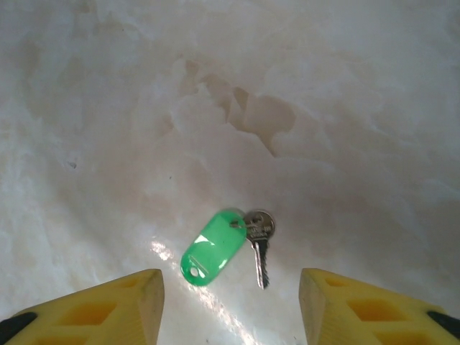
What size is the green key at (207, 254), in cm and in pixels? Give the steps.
Physical size ≈ 5.0 cm
Edge pixels: (187, 279), (242, 213)
Size in the image = √((242 - 187)² + (279 - 213)²) = 86 px
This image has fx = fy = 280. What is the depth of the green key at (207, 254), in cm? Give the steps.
Depth = focal length × physical size / size in the image = 280 × 5.0 / 86 = 16.3 cm
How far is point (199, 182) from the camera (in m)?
0.165
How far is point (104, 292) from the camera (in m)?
0.074
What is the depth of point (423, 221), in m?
0.135
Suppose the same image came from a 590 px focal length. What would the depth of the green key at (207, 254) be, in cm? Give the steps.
Depth = focal length × physical size / size in the image = 590 × 5.0 / 86 = 34.3 cm
